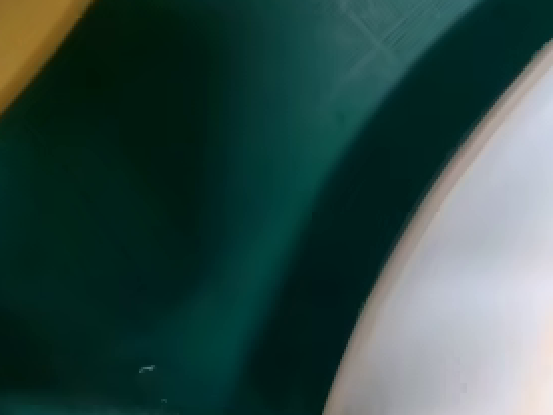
Tell me if the spot at pixel [489, 351] is beyond 0.07 m from the camera. (Y/N) Answer: Y
The spot at pixel [87, 37] closer than 0.2 m to the lens? (Y/N) Answer: Y
What's the range from the camera to the spot at pixel [306, 351] in meters? Answer: 0.099 m
need distance the spot at pixel [513, 222] to the spot at pixel [240, 387]
Measure in meters. Answer: 0.048 m
